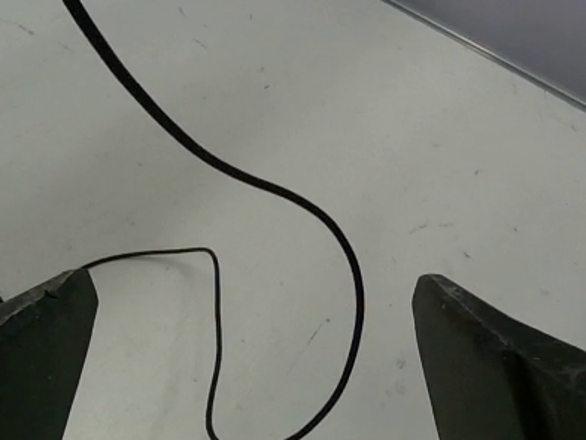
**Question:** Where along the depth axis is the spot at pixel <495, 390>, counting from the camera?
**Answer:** It's about 9.6 cm away.

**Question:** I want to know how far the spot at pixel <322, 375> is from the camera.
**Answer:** The depth is 32.3 cm.

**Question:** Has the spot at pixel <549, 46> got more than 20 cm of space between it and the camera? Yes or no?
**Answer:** Yes

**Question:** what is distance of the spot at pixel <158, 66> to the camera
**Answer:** That's 44.6 cm.

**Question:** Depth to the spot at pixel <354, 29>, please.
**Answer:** Looks like 53.2 cm.

